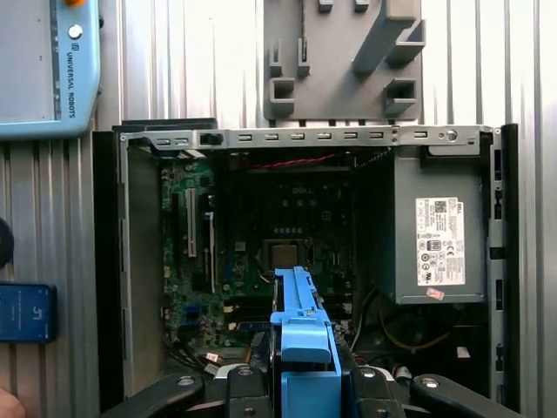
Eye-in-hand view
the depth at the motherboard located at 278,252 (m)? The depth is 0.437 meters.
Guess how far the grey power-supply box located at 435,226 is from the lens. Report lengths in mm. Depth: 302 millimeters.
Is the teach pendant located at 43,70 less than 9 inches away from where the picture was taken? No
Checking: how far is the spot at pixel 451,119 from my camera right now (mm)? Its depth is about 455 millimeters.
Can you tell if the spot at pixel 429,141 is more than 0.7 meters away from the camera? No
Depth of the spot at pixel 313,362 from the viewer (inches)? 4.8 inches, roughly.
